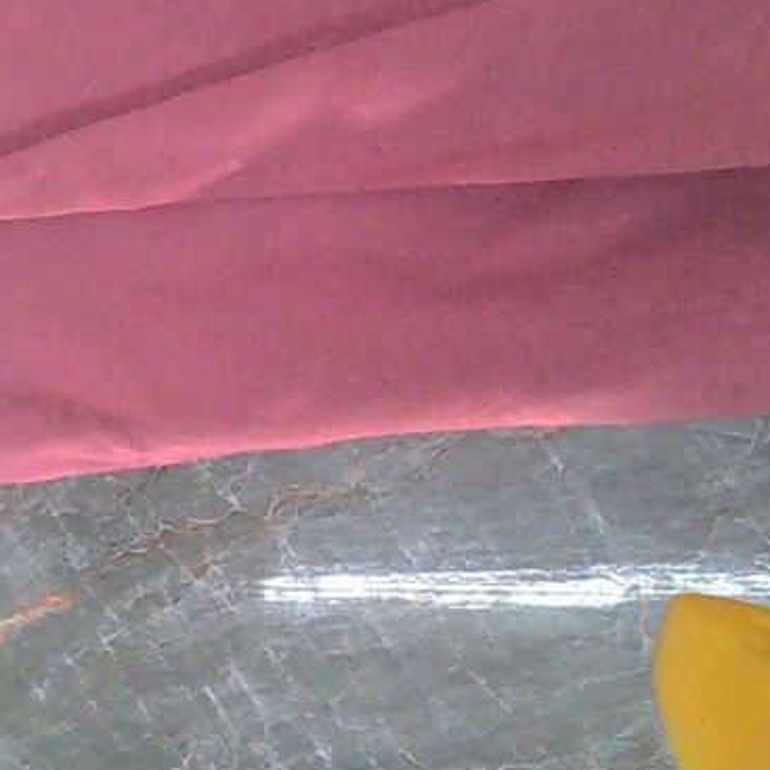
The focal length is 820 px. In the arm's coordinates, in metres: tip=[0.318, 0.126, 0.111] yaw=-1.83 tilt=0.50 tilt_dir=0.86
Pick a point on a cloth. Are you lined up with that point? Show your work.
Cloth: at (61, 152)
Where the gripper would land: (495, 402)
Gap right in the picture ≈ -0.098 m
Gap up in the picture ≈ 0.050 m
Picture right, in the arm's axes = (cos(yaw), sin(yaw)) = (cos(-1.83), sin(-1.83)) = (-0.256, -0.967)
Picture up, in the arm's axes = (-sin(yaw), cos(yaw)) = (0.967, -0.256)
Move = gap right * picture right + gap up * picture up = -0.098 * (-0.256, -0.967) + 0.050 * (0.967, -0.256) = (0.073, 0.082) m
Target = tip + move = (0.318, 0.126) + (0.073, 0.082) = (0.391, 0.208) m
Distance to move = sqrt(0.073^2 + 0.082^2) = 0.110 m
Lined up (within 0.02 m)? 0.110 >= 0.02, so no
